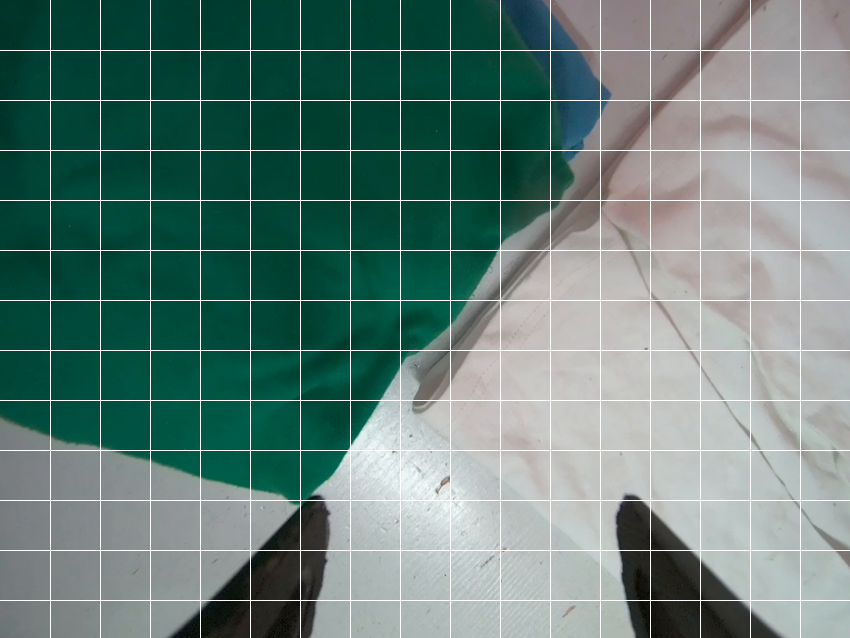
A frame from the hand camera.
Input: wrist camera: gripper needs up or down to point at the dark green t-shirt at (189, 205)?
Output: Up
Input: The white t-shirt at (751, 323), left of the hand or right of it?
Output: Right
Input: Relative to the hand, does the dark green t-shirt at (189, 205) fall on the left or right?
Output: Left
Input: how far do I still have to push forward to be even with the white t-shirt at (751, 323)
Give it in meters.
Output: 0.118 meters
